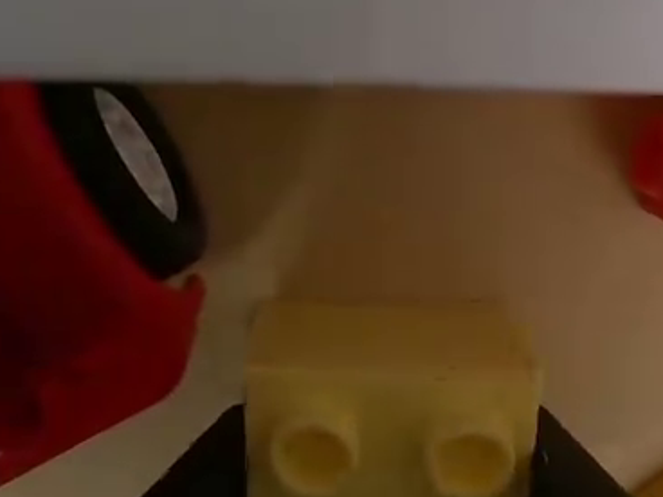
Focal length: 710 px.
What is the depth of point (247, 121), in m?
0.088
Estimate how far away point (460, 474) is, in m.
0.079
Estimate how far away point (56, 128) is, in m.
0.063
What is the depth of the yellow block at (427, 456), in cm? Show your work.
True size ≈ 3.2 cm
Edge pixels: (247, 456), (532, 456)
Size in the image = 532 - 247 = 285 px
Distance from the camera = focal length * true size / size in the image = 710 * 3.2 / 285 = 8.0 cm
